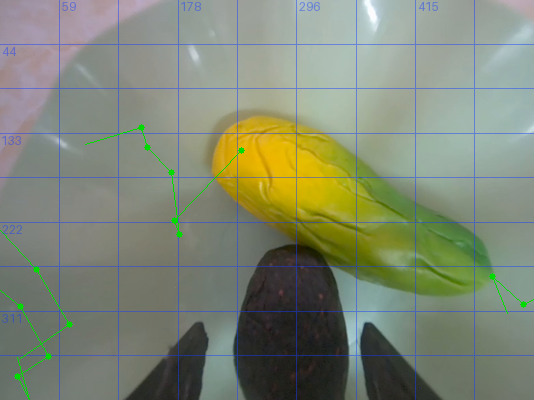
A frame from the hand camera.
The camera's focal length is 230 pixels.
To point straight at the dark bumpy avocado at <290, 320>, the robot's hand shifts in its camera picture up.
